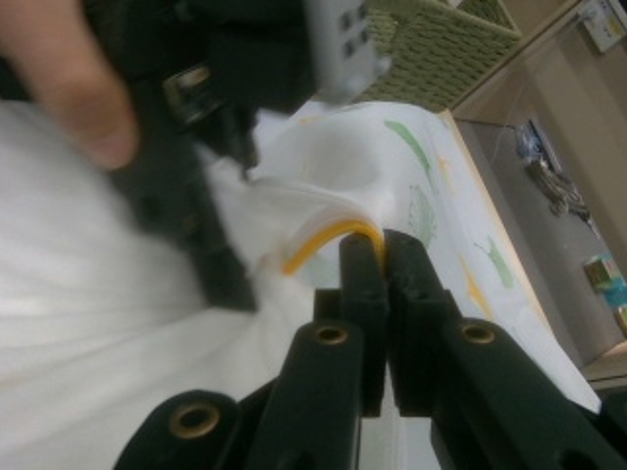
> Does the spot at (449, 435) lie farther from the camera than the spot at (577, 271)?
(a) No (b) Yes
(a)
> What's the z-distance of the spot at (457, 259) from the camera?
(a) 22.3 inches (b) 15.8 inches (c) 11.2 inches
(b)
> Who's farther from the camera here, the spot at (467, 239) or the spot at (565, 200)?
(a) the spot at (467, 239) (b) the spot at (565, 200)
(b)
> I'd like the distance from the camera to the spot at (624, 326).
(a) 120.5 inches (b) 65.5 inches
(b)
> What is the direct line distance between the spot at (565, 200) and the spot at (140, 304)?
(a) 38.7 inches (b) 78.7 inches (c) 326.6 inches (d) 160.4 inches
(b)
> depth of the spot at (140, 304)
(a) 5.6 inches (b) 3.3 inches (c) 15.9 inches (d) 9.4 inches
(d)
